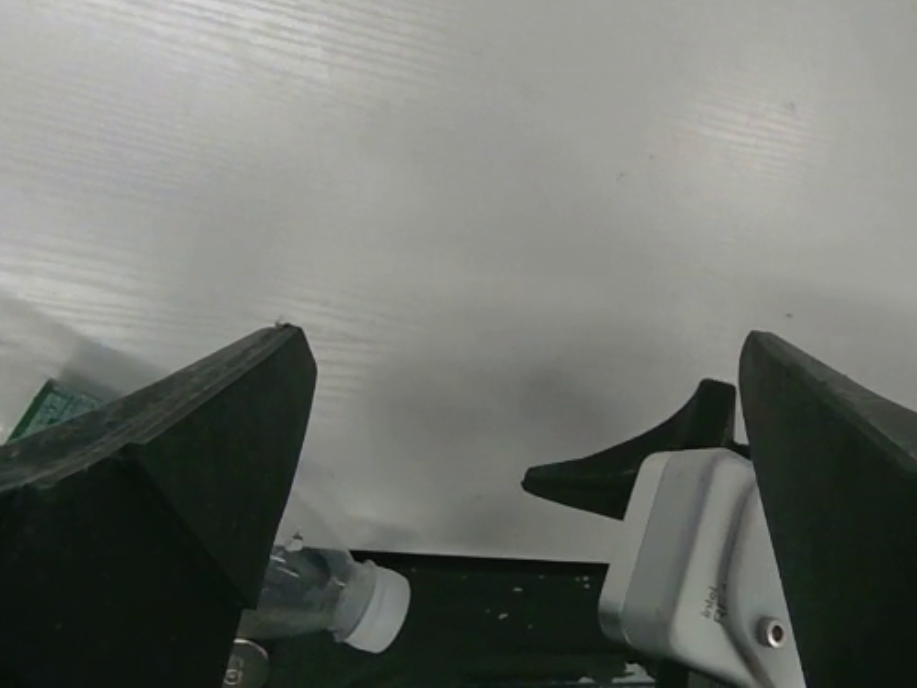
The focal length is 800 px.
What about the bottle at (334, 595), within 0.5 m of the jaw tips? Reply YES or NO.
YES
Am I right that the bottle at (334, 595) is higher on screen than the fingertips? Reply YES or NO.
NO
